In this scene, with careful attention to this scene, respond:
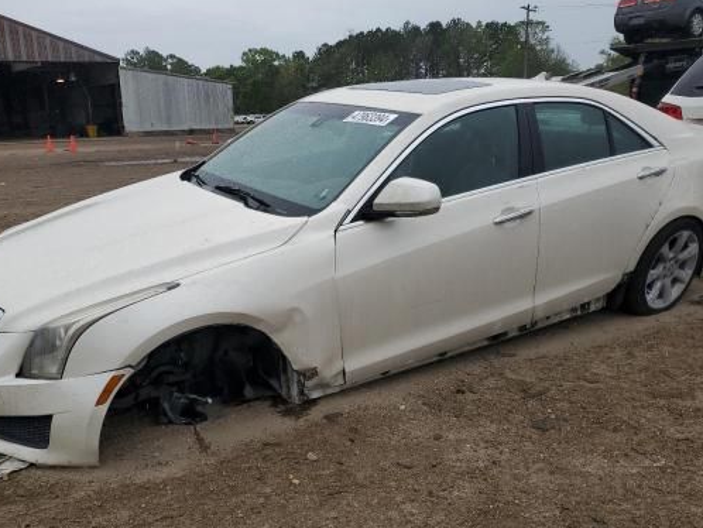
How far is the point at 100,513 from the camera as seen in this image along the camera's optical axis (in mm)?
2650

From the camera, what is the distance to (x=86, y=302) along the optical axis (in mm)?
2791

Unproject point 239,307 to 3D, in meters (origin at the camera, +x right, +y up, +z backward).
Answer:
(-0.48, -0.19, -2.96)

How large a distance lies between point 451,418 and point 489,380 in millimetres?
505

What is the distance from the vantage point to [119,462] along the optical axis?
2.98 m

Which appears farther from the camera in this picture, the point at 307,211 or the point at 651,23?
the point at 651,23

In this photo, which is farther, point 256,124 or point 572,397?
point 256,124

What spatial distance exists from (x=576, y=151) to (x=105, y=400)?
116 inches

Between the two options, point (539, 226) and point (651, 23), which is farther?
point (651, 23)

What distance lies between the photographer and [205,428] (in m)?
3.28

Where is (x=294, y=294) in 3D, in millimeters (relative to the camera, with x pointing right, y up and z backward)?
(-258, -137, -3102)

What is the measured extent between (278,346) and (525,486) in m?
1.22

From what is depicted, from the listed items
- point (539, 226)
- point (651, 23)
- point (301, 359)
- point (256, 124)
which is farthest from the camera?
point (651, 23)

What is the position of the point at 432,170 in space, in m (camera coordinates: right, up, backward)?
(0.42, 0.48, -3.57)

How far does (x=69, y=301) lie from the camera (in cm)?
280

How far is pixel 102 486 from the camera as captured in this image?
2809mm

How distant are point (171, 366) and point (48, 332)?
62cm

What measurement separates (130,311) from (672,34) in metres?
12.5

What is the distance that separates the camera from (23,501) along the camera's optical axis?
2.70 metres

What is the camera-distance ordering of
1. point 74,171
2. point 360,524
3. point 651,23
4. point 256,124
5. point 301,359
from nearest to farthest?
point 360,524
point 301,359
point 256,124
point 651,23
point 74,171

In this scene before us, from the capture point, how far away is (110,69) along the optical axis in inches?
1651

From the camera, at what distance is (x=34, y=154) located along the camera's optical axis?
24.1 meters

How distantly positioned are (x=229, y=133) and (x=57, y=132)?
12431mm
